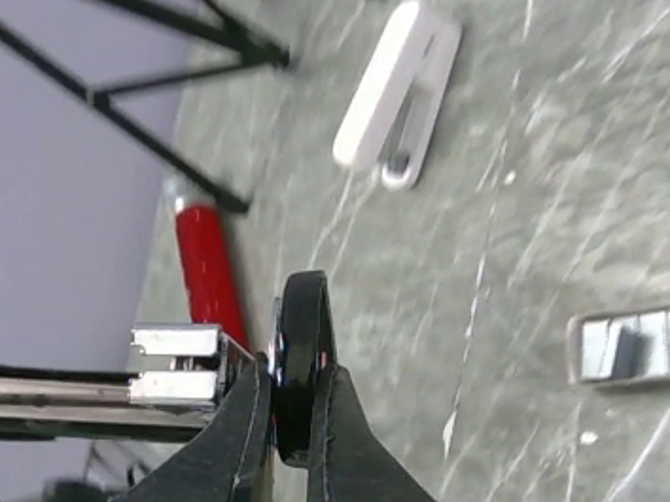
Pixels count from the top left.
how about pixel <8, 173>, is it farther than 30 centimetres from the camera
True or false? True.
What distance is pixel <610, 245> from the camera at? A rough figure will do. 34 centimetres.
Please identify which of pixel <510, 446> and pixel <481, 143> is nearest the camera. Pixel <510, 446>.
Please report the distance between the lens and pixel <400, 226>. A rough figure will do. 47 centimetres.
Of pixel <436, 80> and pixel <158, 65>, which is a longer way from the camera? Pixel <158, 65>.
Calculate the distance from pixel <481, 143> to pixel <436, 80>. A rough figure will do. 5 centimetres.
what's the real distance pixel <8, 173> to pixel <610, 245>
A rough figure will do. 64 centimetres.
